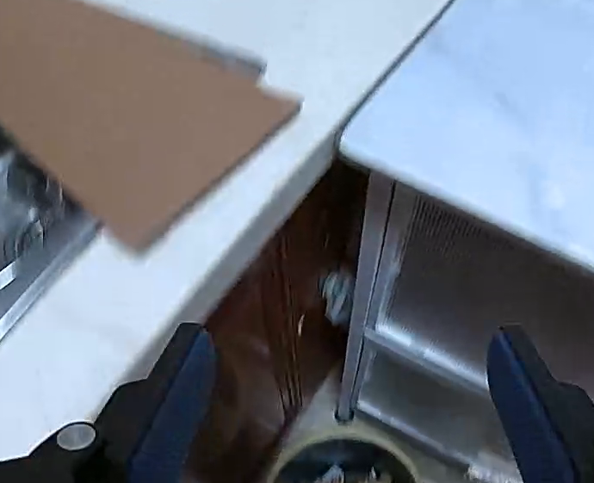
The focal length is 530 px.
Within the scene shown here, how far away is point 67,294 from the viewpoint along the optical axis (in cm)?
29.7

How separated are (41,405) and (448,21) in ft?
1.49

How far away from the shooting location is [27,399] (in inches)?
10.23

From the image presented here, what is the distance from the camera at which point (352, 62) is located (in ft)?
1.36

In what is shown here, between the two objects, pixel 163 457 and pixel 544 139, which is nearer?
pixel 163 457

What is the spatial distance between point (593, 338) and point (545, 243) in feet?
0.53

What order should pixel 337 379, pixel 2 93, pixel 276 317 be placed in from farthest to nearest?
1. pixel 337 379
2. pixel 276 317
3. pixel 2 93

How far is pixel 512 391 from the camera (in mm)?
94

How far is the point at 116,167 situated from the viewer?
0.34 m

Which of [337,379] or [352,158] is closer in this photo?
[352,158]

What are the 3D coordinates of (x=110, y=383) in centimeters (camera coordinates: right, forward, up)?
(-10.1, 26.8, -7.7)

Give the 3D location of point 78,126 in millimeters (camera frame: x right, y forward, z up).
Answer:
(-166, 368, 83)

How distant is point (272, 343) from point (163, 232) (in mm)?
284

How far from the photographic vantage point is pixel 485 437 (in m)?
0.70

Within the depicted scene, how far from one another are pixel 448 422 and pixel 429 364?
190mm

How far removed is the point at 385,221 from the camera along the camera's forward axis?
1.450 ft

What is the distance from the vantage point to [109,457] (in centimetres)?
7.6

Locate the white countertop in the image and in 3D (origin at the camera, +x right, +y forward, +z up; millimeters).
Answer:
(587, 81), at (259, 408, 141)
